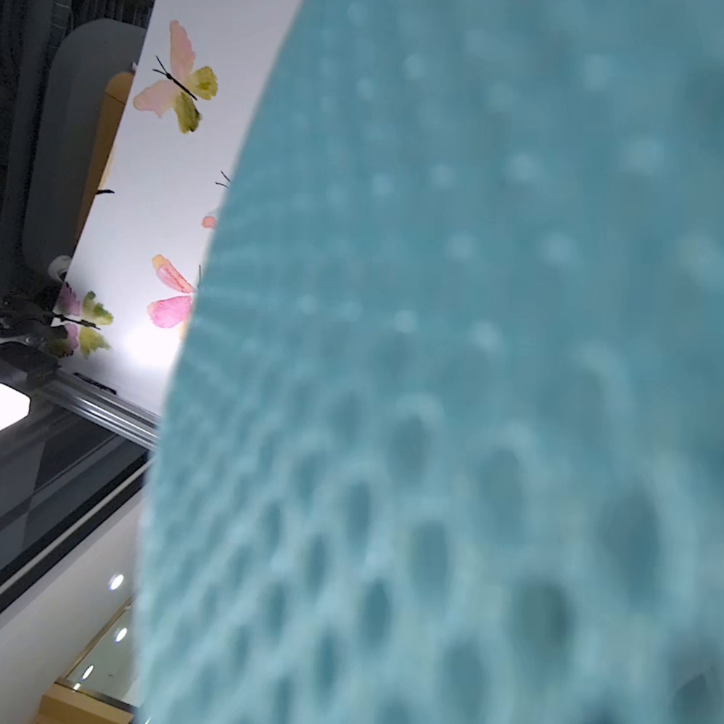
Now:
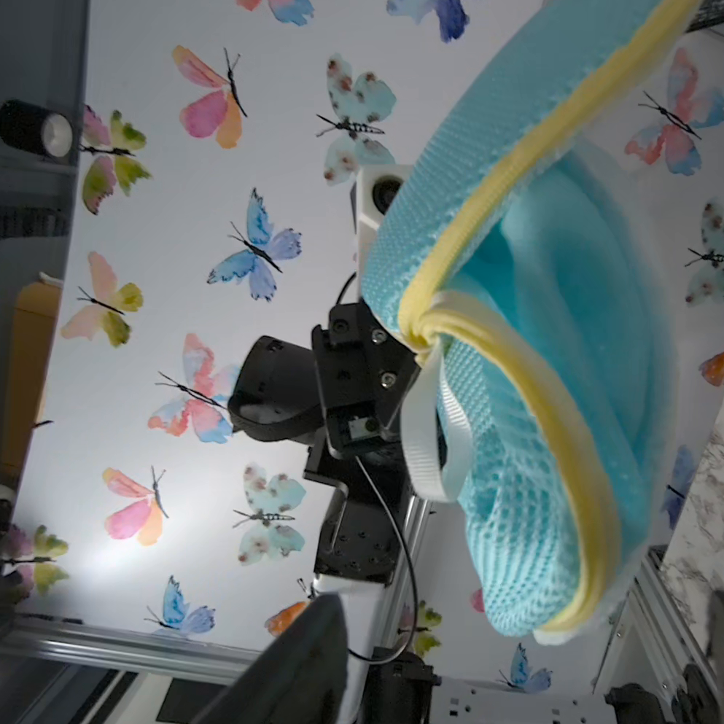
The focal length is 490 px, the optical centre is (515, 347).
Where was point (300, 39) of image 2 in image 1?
out of view
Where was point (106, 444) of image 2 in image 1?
[160, 230]
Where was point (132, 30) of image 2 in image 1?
out of view
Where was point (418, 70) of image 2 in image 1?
out of view
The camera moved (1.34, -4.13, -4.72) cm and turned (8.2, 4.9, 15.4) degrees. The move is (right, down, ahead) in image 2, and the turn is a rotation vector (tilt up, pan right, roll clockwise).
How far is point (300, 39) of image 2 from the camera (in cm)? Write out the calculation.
Same point in image 1: out of view, so can't triangulate
Estimated depth: about 61.7 cm
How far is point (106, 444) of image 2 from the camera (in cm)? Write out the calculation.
Same point in image 1: (160, 230)
Lens distortion: small, but non-square pixels can throw off triangulation
Estimated depth: about 70.2 cm
